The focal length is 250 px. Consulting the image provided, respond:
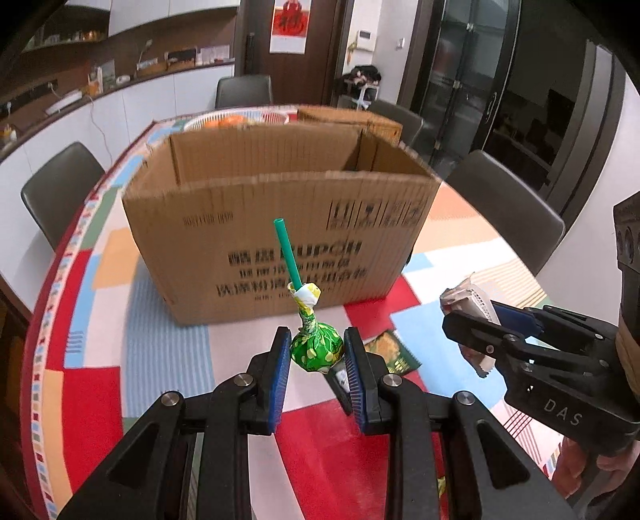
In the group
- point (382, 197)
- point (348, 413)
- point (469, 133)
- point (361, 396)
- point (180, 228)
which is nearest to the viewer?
point (361, 396)

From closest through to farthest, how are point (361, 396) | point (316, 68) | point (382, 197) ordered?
point (361, 396) → point (382, 197) → point (316, 68)

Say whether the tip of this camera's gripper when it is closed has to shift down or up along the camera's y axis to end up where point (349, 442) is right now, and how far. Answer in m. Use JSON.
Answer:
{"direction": "down", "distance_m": 0.110}

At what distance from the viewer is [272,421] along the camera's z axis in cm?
6.6

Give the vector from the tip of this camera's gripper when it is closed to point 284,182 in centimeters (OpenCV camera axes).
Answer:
(-1.9, -8.7, 0.4)

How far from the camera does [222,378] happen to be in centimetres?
19.6

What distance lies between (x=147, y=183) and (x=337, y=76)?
239.0 centimetres

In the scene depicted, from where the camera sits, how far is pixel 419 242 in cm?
35.6

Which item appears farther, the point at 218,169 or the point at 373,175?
the point at 218,169

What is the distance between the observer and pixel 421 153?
1.664m

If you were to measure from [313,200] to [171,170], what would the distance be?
17.8 centimetres

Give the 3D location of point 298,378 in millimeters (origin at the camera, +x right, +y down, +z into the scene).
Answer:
(-17, 96, 207)

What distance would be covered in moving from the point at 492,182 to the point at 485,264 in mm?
337

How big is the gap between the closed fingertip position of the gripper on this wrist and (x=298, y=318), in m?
0.117

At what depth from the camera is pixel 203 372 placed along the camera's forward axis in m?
0.196

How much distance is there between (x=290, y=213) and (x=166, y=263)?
96 millimetres

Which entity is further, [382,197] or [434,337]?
[434,337]

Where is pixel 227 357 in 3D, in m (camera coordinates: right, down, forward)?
(-0.084, 0.080, 0.210)

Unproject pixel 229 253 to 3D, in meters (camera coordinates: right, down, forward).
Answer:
(-0.061, -0.013, 0.164)

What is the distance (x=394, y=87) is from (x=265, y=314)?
2129mm

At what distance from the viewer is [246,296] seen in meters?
0.204

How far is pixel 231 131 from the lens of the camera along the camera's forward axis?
0.219 meters

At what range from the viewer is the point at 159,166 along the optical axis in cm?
17.6

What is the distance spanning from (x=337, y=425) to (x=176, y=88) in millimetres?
2079

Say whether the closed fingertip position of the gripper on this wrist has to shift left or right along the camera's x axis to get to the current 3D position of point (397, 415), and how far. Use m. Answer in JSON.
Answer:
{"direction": "right", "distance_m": 0.024}

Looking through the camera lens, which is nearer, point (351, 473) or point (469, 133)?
point (351, 473)

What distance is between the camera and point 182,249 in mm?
149
